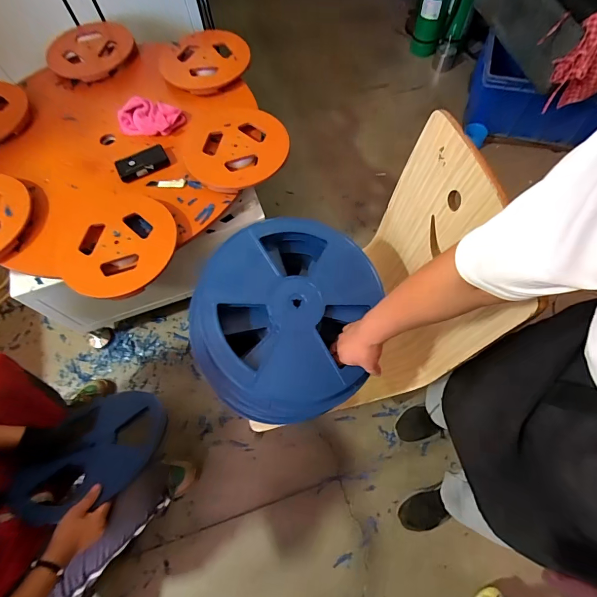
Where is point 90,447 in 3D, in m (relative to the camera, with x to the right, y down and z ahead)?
(-0.450, 0.323, 0.783)

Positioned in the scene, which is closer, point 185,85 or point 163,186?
point 163,186

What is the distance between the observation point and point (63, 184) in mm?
925

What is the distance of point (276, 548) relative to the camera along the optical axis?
3.309ft

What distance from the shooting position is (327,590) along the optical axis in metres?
0.968

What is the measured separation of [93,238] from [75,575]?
0.683 meters

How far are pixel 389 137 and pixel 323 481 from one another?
1394mm

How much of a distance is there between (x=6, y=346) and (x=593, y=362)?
1575 millimetres

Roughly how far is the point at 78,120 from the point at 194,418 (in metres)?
0.948

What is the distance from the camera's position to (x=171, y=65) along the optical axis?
1.028 m

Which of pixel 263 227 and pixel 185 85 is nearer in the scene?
pixel 263 227

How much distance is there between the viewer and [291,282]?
62.5 centimetres

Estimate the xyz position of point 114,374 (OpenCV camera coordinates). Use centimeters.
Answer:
(-61.6, 25.4, 121.1)

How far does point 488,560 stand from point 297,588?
0.516m

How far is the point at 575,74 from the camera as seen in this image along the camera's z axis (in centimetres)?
111.9

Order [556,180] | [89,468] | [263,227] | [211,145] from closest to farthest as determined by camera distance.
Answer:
[556,180], [263,227], [89,468], [211,145]

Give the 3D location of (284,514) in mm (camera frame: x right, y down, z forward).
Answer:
(-40, 623, 1043)

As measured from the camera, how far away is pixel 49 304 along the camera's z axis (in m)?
0.976

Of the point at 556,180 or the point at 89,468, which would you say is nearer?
the point at 556,180

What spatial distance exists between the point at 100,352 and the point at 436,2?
1829 millimetres

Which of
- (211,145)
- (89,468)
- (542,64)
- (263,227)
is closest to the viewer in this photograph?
(263,227)

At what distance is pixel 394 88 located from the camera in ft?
5.067

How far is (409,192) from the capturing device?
0.683m
